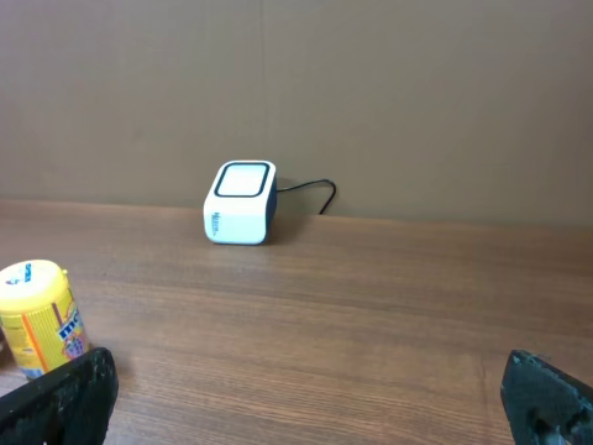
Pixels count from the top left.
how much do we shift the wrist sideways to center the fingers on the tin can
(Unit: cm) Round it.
23 centimetres left
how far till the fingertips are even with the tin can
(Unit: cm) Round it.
Roughly 19 centimetres
